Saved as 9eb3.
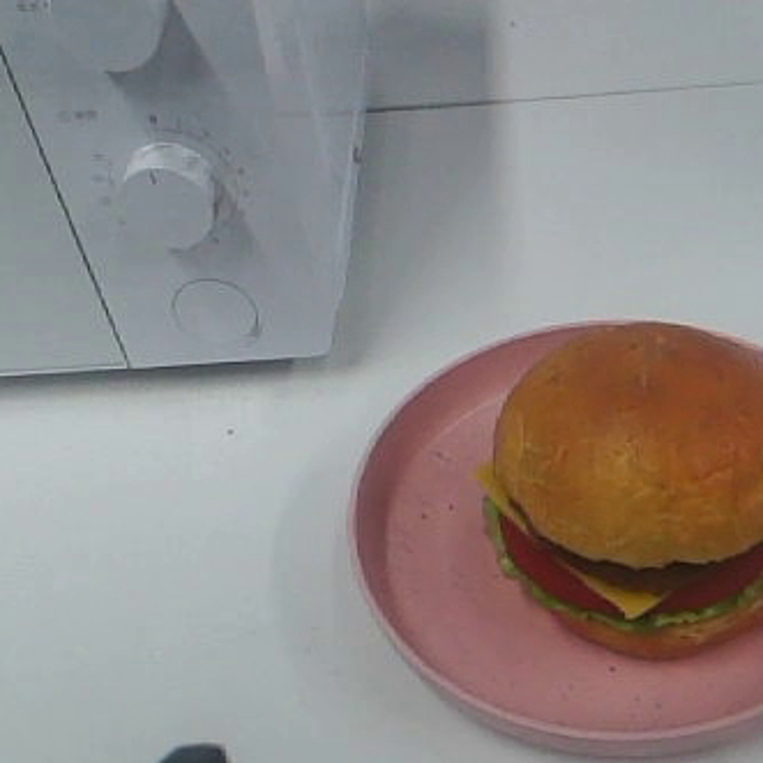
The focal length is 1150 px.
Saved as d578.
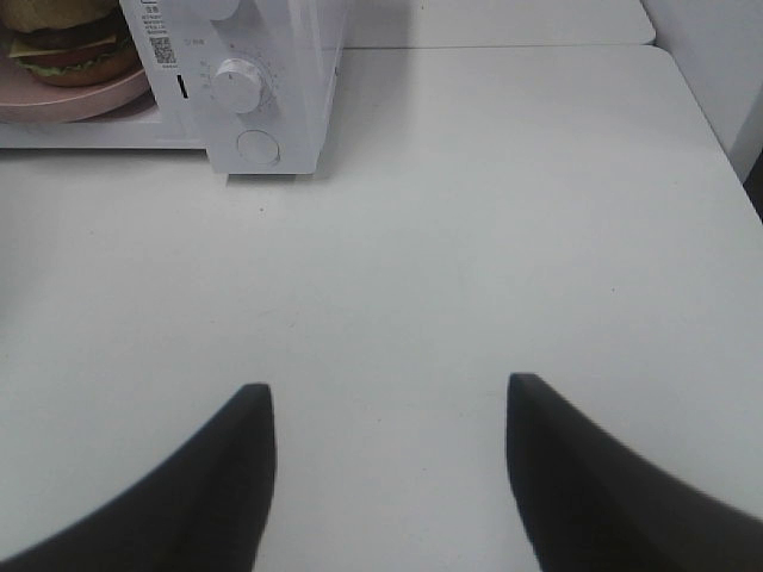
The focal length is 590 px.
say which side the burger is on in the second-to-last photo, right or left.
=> Right.
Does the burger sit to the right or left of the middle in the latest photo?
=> Left.
